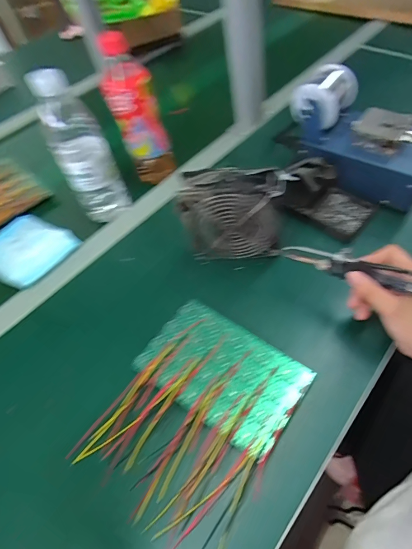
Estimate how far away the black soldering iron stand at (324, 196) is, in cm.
50.4
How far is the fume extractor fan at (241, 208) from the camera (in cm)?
45.8
